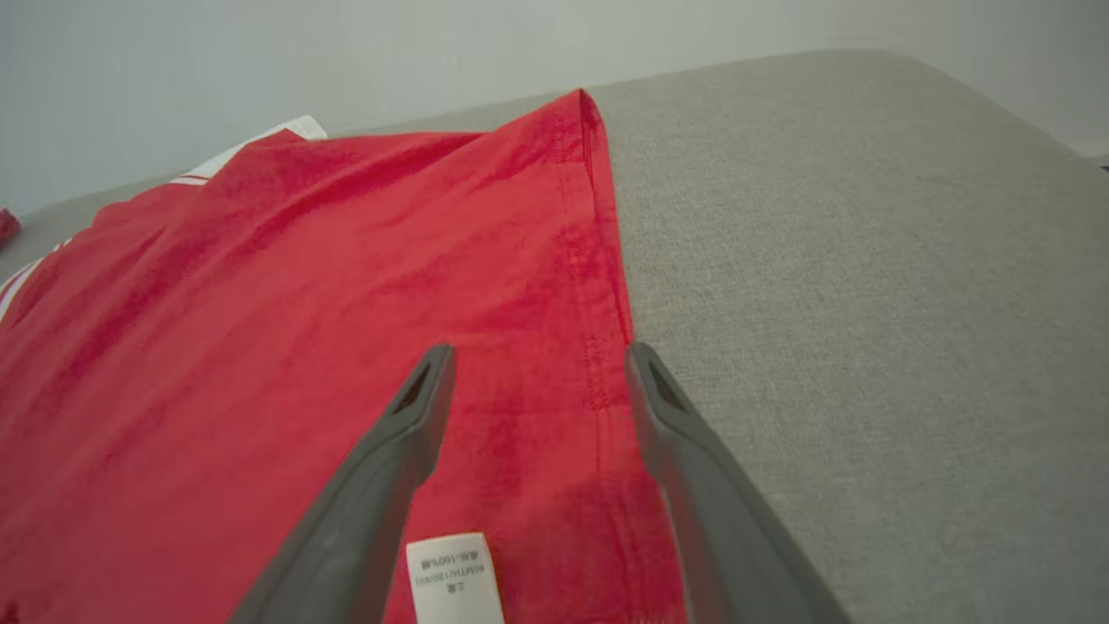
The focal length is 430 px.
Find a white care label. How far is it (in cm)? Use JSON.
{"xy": [452, 577], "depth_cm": 12.8}
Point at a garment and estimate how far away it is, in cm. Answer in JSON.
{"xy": [217, 332], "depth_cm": 21.2}
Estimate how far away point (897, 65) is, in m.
0.349
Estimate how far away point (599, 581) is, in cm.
12.3
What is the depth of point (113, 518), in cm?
16.1
